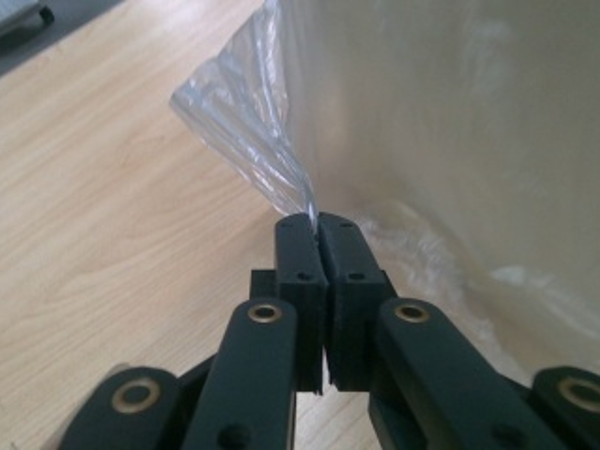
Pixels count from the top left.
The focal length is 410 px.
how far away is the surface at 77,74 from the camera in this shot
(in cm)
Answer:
31.2
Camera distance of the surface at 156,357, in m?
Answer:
0.181
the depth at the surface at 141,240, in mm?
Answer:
216
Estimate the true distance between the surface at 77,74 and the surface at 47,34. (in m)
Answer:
1.562
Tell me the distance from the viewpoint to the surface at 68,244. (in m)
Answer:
0.223
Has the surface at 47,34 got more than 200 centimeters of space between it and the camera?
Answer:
no
